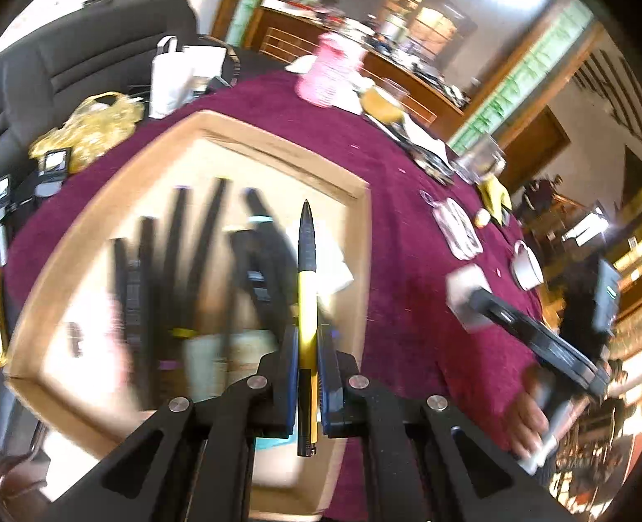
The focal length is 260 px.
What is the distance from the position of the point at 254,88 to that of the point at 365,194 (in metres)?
0.29

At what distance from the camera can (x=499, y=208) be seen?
0.55 metres

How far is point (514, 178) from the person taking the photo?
3.54m

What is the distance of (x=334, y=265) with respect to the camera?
0.20 m

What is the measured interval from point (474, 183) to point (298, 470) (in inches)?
31.07

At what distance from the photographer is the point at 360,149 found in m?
0.39

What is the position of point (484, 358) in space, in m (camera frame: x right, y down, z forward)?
(0.232, 0.134, 0.287)

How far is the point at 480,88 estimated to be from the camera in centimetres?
88.8

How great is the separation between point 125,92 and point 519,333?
1240 millimetres

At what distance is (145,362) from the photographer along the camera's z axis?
0.11 meters

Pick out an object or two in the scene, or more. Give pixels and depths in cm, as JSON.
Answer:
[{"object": "pen", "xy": [306, 285], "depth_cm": 11.8}, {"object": "carton", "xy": [360, 260], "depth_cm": 20.9}, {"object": "worktop", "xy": [406, 285], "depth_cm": 27.7}]

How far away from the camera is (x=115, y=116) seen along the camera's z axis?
1.530ft

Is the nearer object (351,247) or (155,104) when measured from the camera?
(351,247)

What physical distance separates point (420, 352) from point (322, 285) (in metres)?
0.14

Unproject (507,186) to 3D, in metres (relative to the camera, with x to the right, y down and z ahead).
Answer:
(3.500, -1.409, 3.691)

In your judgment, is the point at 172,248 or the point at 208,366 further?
the point at 172,248

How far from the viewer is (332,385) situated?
0.249 feet

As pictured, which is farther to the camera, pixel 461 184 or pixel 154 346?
pixel 461 184
